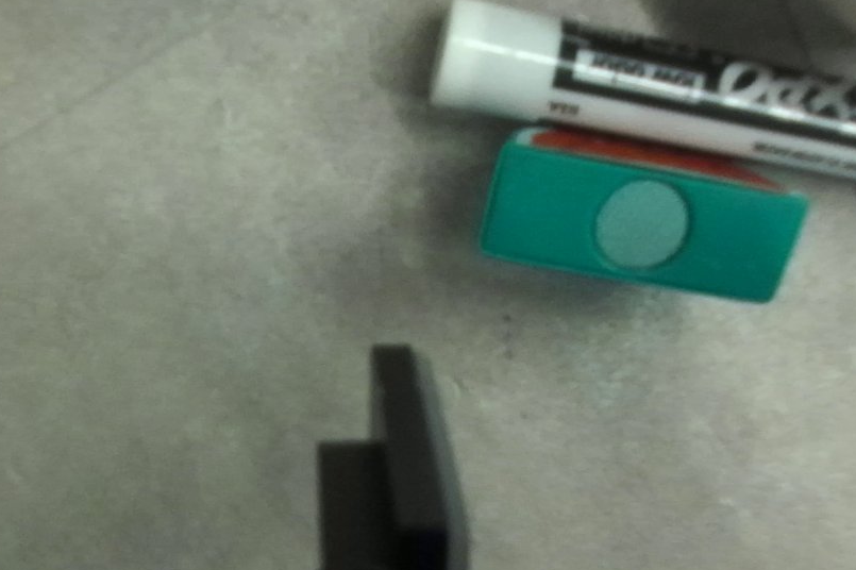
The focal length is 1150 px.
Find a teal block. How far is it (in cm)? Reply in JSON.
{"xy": [642, 216], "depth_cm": 19.1}
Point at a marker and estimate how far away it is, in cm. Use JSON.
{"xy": [717, 98], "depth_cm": 19.0}
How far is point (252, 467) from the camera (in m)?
0.25
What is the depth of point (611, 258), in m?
0.20
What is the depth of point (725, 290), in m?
0.20
